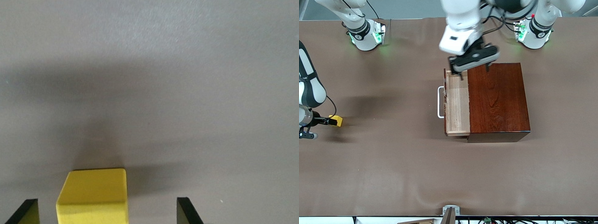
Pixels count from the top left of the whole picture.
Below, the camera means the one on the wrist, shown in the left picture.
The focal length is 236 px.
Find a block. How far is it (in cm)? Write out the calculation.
Location: (93, 221)
Opposite edges: (57, 217), (127, 212)
Apparent span = sqrt((127 - 57)**2 + (217 - 212)**2) = 70 px
True span ~ 5.0 cm
Depth = focal length * true span / apparent span = 236 * 5.0 / 70 = 16.9 cm
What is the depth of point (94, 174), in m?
0.200
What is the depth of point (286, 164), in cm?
20.6
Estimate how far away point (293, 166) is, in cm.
20.7
